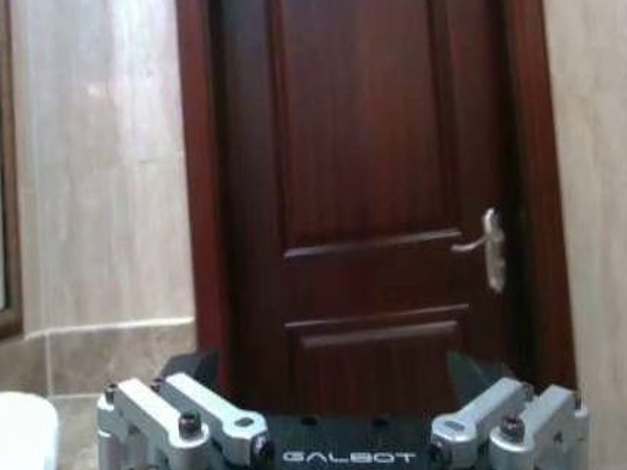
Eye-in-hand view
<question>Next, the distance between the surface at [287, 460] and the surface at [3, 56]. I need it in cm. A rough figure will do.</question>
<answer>about 118cm</answer>
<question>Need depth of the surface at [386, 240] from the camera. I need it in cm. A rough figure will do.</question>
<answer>about 119cm</answer>
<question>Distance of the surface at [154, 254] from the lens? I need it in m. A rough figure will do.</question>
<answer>about 1.14m</answer>
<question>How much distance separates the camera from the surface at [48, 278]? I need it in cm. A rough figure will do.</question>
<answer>about 116cm</answer>
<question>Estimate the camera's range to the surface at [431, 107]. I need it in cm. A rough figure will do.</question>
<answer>about 117cm</answer>
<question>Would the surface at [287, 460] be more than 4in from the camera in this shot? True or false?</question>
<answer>true</answer>
